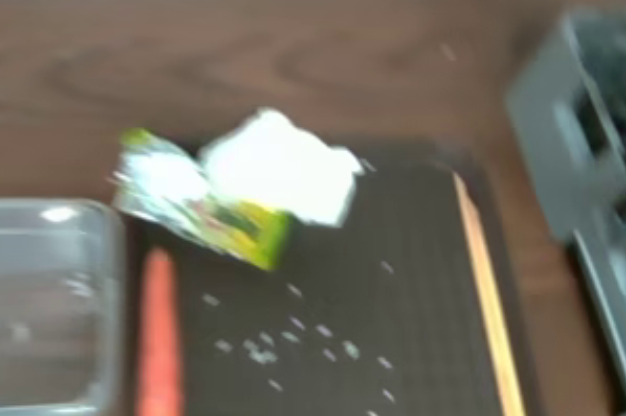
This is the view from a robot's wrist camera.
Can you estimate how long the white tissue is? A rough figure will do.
Probably 12 cm.
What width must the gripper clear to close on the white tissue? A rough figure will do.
7 cm, roughly.
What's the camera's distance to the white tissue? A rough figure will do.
The depth is 53 cm.
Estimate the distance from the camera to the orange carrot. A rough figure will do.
It's roughly 46 cm from the lens.
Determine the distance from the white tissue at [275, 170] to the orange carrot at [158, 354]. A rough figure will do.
It comes to 17 cm.
